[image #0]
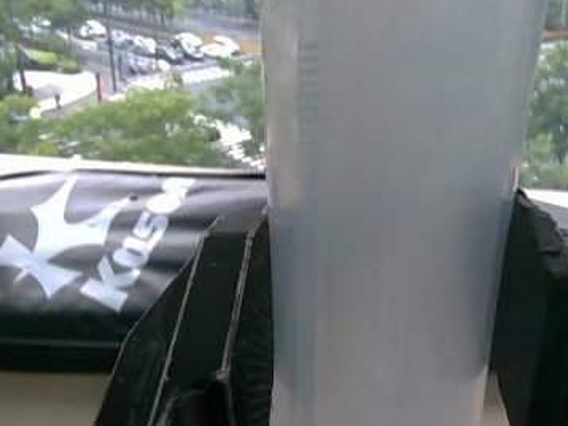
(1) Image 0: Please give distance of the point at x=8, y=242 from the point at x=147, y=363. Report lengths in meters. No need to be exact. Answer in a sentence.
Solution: I get 0.35m.
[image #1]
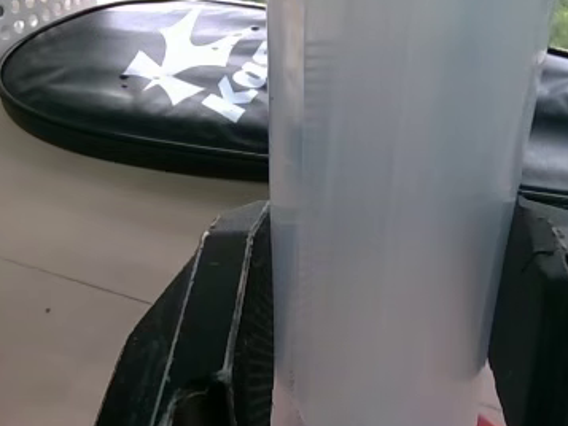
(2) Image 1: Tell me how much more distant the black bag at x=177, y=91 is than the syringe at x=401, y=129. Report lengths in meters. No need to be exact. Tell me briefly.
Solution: Roughly 0.29m.
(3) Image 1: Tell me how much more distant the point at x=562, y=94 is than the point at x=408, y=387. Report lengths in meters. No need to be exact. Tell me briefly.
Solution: 0.25m.
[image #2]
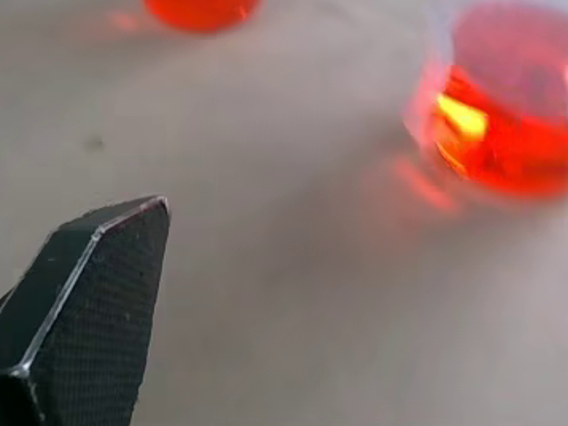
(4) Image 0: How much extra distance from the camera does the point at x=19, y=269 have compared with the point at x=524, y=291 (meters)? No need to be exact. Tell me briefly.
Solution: 0.27m farther.
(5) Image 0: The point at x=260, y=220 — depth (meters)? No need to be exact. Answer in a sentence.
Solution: The depth is 0.09m.
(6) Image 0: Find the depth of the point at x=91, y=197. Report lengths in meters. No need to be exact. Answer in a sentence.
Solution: The depth is 0.43m.
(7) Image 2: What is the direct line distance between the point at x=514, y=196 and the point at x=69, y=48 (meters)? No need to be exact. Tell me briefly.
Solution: Looks like 0.21m.
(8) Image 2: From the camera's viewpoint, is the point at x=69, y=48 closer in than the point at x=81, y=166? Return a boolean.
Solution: False
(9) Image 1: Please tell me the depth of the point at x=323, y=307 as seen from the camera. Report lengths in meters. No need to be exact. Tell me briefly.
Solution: 0.08m.
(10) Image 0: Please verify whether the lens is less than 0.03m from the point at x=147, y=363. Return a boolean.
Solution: False
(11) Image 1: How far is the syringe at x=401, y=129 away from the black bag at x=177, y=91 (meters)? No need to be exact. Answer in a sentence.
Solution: That's roughly 0.30m.
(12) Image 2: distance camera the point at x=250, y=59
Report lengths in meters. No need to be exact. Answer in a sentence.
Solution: It's roughly 0.29m from the lens.
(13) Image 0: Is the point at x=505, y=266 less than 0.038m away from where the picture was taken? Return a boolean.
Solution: False
